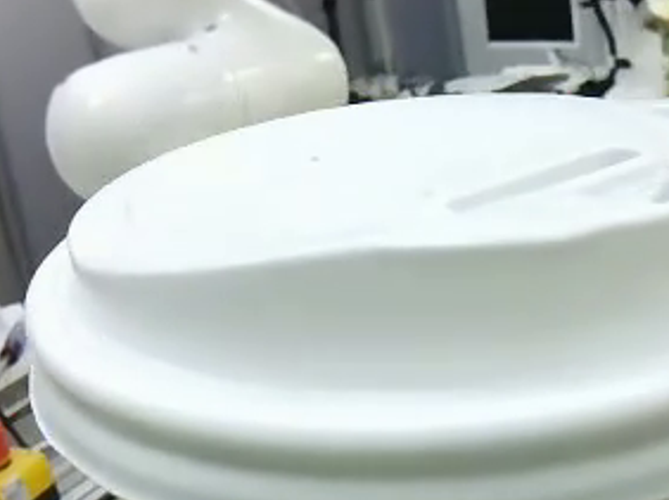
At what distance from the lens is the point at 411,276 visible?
0.198 feet

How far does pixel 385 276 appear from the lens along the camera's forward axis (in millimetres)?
61

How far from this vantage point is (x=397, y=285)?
0.060 m

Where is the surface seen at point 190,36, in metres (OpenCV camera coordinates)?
(-0.114, -0.168, 0.659)

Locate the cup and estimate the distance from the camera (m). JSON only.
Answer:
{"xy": [449, 482], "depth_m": 0.057}

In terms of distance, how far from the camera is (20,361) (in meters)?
0.920

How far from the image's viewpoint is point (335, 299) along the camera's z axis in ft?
0.203

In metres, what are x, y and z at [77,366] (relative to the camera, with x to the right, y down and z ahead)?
(-0.022, 0.010, 0.071)

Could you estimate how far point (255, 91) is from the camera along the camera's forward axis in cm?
64.8

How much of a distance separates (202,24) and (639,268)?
0.635 m

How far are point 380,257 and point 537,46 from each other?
10.242 feet

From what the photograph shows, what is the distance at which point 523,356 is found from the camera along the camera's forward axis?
60mm

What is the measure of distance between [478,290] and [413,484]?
14 millimetres

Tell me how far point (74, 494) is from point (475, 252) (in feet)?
2.785

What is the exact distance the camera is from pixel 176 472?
0.213ft
